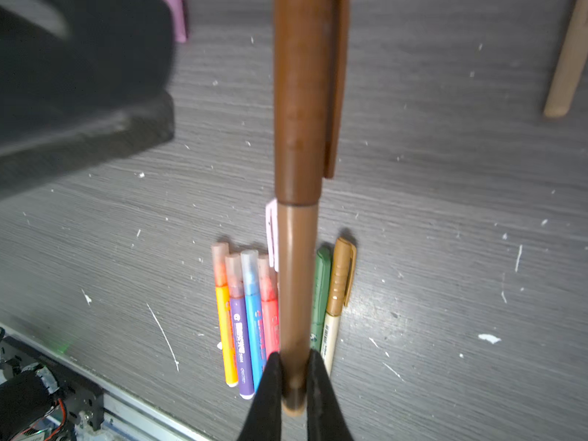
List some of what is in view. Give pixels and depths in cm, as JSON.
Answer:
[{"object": "brown pen", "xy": [296, 275], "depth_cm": 7.0}]

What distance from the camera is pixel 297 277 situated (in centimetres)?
7.1

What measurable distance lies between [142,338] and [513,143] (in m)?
0.382

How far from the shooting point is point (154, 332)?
0.281 meters

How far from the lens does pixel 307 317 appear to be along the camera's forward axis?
0.077 meters

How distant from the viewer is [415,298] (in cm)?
18.5

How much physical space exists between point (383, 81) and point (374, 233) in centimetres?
9.9

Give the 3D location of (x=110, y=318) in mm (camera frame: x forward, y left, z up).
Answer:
(301, 224, -111)

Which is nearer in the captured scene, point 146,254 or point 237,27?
point 237,27

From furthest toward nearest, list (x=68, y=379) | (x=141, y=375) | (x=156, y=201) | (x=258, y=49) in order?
(x=68, y=379)
(x=141, y=375)
(x=156, y=201)
(x=258, y=49)

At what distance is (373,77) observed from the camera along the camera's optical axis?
169mm

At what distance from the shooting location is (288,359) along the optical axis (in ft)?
0.267

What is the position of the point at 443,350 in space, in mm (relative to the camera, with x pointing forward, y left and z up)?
(185, -113, -92)

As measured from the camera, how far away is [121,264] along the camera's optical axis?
27.7cm

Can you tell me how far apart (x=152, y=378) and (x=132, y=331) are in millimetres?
59

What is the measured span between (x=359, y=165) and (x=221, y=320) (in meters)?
0.176

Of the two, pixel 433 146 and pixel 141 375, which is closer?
pixel 433 146

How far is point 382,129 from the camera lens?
173 mm
